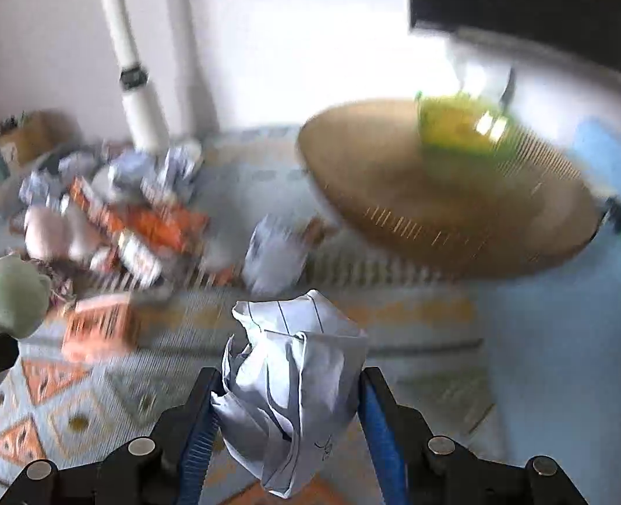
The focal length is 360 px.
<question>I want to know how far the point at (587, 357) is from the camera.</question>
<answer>In this image, the depth of the point at (587, 357) is roughly 20.3 cm.</answer>
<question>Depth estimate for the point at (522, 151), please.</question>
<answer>In this image, the depth of the point at (522, 151) is roughly 33.4 cm.</answer>
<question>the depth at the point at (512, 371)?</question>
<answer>Relative to the camera, the point at (512, 371) sits at a depth of 20.5 cm.</answer>
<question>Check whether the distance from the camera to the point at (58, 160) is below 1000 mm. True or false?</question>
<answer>true</answer>
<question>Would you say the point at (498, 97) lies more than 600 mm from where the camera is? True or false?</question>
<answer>false</answer>
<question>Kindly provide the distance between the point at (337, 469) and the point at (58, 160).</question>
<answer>The point at (337, 469) and the point at (58, 160) are 55.9 cm apart.</answer>
